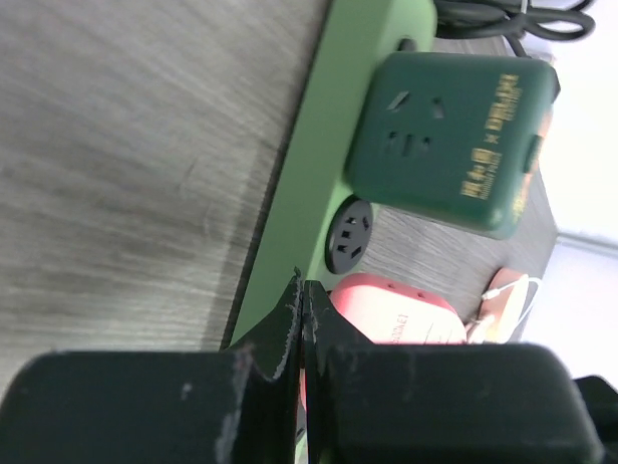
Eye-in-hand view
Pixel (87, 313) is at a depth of 129 millimetres.
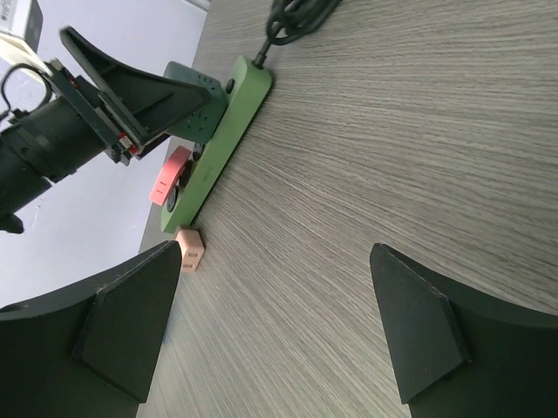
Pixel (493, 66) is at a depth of 172 millimetres.
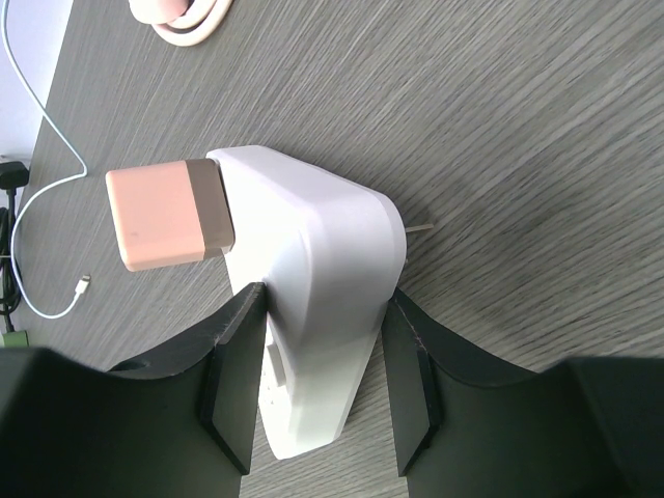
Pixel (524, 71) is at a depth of 136 millimetres.
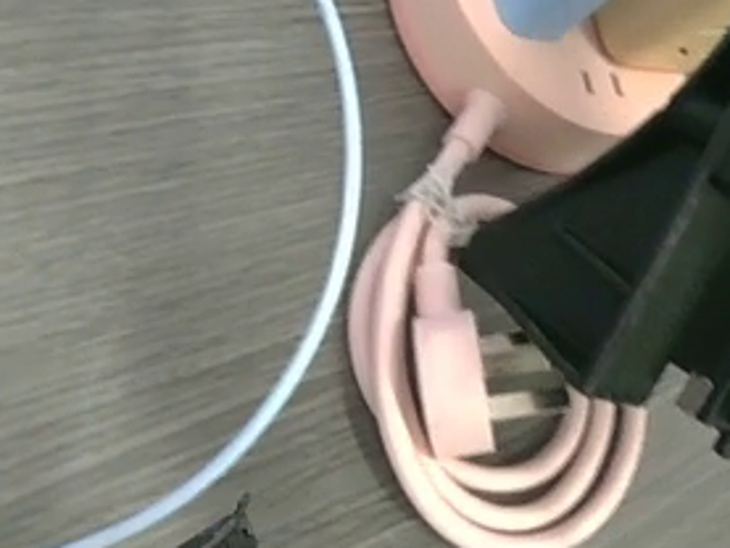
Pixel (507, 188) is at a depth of 326 millimetres.
